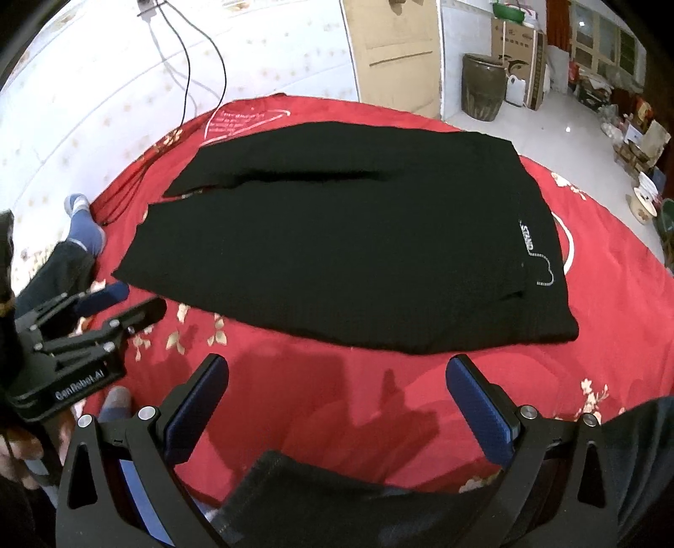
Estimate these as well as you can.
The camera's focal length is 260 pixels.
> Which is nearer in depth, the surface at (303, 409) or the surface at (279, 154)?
the surface at (303, 409)
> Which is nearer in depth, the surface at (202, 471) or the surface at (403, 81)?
the surface at (202, 471)
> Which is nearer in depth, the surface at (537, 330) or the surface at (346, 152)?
the surface at (537, 330)
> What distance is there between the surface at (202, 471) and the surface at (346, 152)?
41 cm
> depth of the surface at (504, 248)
21 cm
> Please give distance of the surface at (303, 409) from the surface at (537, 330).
20 cm
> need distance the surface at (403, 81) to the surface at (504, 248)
128 cm
